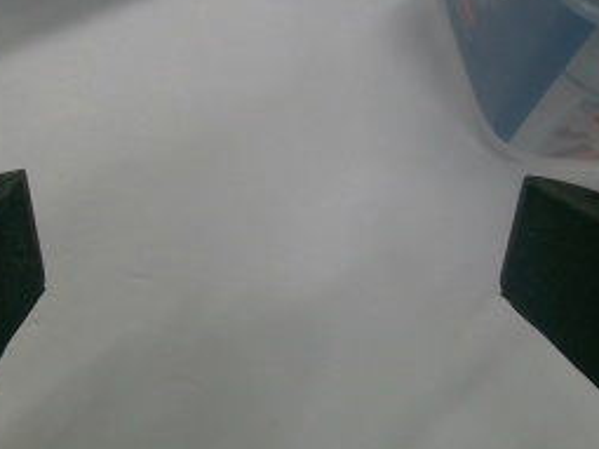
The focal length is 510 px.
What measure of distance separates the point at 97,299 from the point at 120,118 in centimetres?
6.4

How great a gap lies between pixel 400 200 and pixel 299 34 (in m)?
0.080

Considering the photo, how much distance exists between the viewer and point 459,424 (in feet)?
0.427

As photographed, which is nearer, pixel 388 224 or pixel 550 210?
pixel 550 210

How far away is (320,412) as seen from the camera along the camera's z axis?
126 millimetres

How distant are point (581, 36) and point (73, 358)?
0.488 feet

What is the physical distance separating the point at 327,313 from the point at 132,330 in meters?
0.052

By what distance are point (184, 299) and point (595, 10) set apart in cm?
12.0

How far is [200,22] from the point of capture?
192mm

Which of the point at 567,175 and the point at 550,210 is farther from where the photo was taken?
the point at 567,175

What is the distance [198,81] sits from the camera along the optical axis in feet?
0.578

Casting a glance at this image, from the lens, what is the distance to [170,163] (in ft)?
0.516

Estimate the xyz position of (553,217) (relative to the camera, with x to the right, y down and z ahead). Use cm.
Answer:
(4.3, -0.1, 9.3)

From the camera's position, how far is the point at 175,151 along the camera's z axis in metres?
0.160

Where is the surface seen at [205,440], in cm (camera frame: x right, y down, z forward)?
(-2.2, 5.1, 11.9)

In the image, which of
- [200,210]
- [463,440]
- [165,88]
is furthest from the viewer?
[165,88]

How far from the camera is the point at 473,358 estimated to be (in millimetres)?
139

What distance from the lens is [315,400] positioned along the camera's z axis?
0.419ft

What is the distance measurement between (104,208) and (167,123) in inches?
1.46

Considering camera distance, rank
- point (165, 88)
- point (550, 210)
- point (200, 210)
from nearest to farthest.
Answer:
point (550, 210) → point (200, 210) → point (165, 88)

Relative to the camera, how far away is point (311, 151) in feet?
0.547

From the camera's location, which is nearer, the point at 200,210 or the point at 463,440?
the point at 463,440

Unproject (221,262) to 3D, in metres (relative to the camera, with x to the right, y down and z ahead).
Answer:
(-0.022, 0.011, 0.143)
